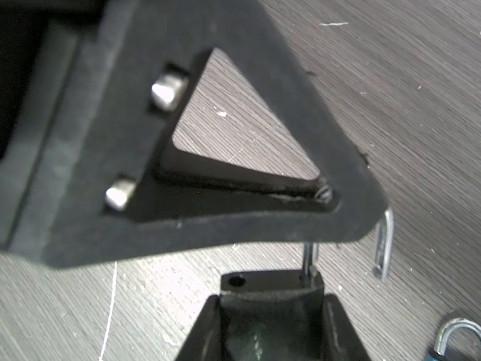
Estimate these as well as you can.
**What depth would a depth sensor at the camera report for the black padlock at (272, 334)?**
3.3 inches

